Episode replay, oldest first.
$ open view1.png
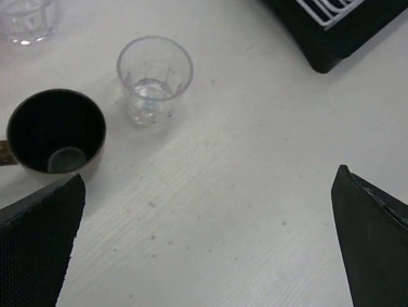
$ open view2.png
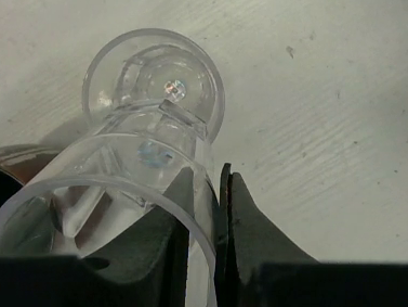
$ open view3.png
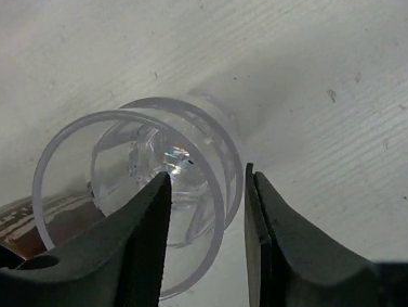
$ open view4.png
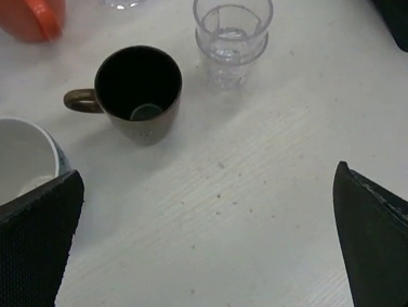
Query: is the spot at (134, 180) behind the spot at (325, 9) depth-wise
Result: No
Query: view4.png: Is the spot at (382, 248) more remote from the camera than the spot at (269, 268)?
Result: No
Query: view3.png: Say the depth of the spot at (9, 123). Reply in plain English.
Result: The distance between the lens and the spot at (9, 123) is 25.6 cm.
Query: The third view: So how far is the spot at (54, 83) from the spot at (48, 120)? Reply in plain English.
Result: The spot at (54, 83) and the spot at (48, 120) are 2.3 cm apart.
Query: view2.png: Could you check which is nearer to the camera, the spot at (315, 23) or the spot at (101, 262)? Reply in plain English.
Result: Weighing the spot at (315, 23) against the spot at (101, 262) for camera distance, the nearer is the spot at (101, 262).
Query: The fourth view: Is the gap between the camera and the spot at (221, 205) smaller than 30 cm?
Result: No
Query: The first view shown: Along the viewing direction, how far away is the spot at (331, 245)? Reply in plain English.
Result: The distance from the camera to the spot at (331, 245) is 40.2 cm.
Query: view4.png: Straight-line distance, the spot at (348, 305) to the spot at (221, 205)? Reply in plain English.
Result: The estimated distance from the spot at (221, 205) to the spot at (348, 305) is 13.9 cm.
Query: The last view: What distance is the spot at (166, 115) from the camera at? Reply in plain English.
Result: Measured from the camera, the spot at (166, 115) is 32.8 cm away.
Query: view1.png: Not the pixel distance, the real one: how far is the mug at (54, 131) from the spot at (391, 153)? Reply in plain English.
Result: Measured point to point, the mug at (54, 131) and the spot at (391, 153) are 34.2 cm apart.
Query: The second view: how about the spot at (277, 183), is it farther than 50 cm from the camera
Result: No
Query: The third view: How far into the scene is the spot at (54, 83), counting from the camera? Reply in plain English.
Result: Looking through the camera, the spot at (54, 83) is about 24.3 cm away.
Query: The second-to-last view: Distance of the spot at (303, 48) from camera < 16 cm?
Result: No
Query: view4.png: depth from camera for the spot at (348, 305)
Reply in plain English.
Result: The spot at (348, 305) appears at a camera distance of 36.1 cm.
